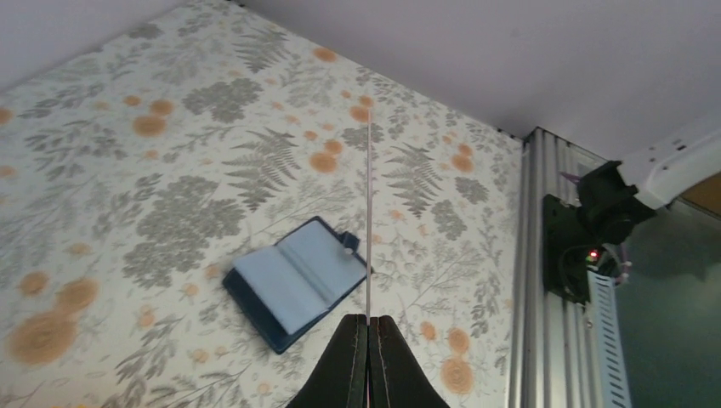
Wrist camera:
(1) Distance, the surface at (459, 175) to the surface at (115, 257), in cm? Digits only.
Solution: 50
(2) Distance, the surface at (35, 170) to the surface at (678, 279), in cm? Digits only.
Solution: 94
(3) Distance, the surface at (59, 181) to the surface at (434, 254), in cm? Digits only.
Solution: 46
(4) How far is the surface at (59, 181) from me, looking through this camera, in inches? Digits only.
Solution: 16
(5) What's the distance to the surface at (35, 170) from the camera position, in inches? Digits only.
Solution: 16
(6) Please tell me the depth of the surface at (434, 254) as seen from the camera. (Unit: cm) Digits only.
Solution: 50
